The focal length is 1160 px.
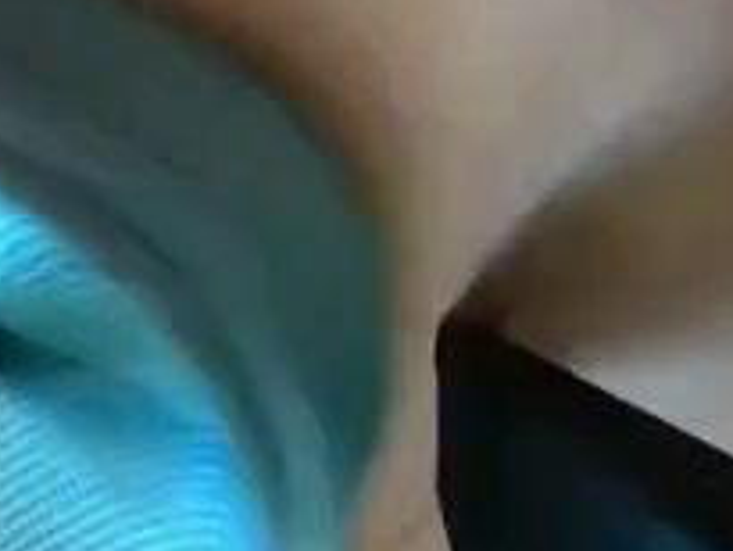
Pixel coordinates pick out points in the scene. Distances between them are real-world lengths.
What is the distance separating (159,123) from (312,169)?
0.014 meters

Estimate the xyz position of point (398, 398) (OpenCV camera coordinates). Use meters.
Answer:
(0.002, 0.011, 0.113)

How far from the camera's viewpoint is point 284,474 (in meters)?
0.097

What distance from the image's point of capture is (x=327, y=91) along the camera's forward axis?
0.093 meters

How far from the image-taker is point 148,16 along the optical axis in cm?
9.2

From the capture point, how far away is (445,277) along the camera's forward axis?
0.102m

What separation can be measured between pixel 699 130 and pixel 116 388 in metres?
0.048

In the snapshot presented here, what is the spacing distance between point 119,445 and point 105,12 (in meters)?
0.037

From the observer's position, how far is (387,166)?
0.096 metres

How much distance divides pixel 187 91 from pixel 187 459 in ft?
0.101

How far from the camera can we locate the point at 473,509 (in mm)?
100

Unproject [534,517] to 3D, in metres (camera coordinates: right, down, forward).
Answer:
(0.012, 0.017, 0.090)

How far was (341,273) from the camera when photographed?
9.8cm

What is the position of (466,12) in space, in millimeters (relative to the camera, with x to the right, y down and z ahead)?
(7, -19, 85)

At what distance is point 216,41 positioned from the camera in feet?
0.304

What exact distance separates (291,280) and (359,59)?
0.061 ft

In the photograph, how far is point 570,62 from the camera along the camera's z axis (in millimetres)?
85
